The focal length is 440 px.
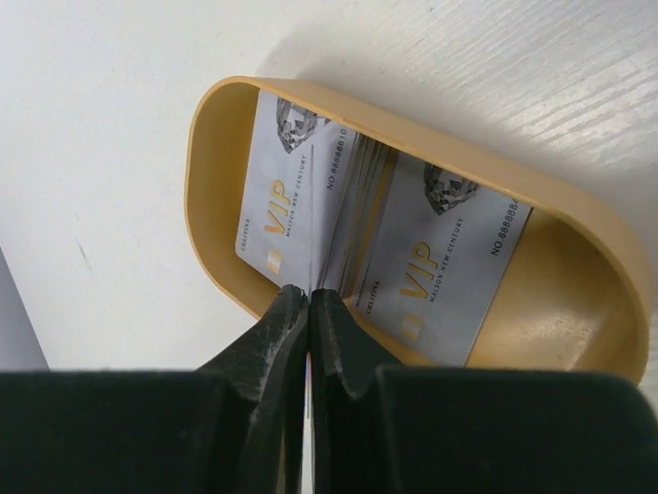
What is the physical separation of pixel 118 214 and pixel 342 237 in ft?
0.825

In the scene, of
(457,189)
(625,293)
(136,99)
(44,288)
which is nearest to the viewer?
(625,293)

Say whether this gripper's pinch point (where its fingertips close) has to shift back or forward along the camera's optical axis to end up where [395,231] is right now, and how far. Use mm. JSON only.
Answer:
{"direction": "forward", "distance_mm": 36}

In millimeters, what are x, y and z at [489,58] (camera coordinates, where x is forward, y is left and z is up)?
(154, -56, 66)

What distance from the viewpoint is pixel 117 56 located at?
29.9 cm

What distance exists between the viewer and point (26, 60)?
1.290ft

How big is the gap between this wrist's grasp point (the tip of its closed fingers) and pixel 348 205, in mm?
43

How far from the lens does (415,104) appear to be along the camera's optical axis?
6.89 inches

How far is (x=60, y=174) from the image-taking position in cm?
40.9

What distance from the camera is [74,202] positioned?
0.404 meters

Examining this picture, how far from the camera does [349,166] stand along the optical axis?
0.166 m

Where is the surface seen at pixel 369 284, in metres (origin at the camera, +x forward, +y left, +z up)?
(0.200, -0.018, -0.017)

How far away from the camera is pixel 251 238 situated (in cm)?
21.4

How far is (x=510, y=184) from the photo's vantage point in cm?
12.8

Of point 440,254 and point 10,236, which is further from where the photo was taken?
point 10,236

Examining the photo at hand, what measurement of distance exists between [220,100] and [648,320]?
171 mm

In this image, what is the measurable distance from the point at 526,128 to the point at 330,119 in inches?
2.65

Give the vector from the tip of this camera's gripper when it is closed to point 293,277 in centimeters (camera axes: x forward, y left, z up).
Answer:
(5.3, 1.0, 0.4)

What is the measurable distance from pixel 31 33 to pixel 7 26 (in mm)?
55

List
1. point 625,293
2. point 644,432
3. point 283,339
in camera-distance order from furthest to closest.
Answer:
point 625,293 > point 283,339 > point 644,432

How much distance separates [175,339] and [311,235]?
20.7 cm

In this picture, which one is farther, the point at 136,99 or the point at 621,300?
the point at 136,99

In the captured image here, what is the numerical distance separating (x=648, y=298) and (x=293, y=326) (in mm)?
102

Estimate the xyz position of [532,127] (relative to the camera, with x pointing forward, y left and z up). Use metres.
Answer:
(0.152, -0.069, 0.041)

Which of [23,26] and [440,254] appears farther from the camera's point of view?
[23,26]

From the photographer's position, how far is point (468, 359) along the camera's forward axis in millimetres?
182

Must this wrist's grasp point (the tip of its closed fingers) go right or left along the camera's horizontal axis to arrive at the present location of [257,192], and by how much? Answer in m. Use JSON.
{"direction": "left", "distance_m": 0.026}
